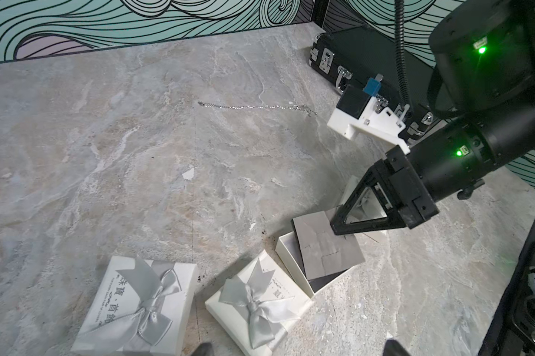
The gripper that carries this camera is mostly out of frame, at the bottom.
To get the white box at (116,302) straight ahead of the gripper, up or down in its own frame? Down
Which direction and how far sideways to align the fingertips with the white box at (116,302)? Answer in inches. Left 6.0 inches
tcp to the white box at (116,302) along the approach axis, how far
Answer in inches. Roughly 3.5 inches
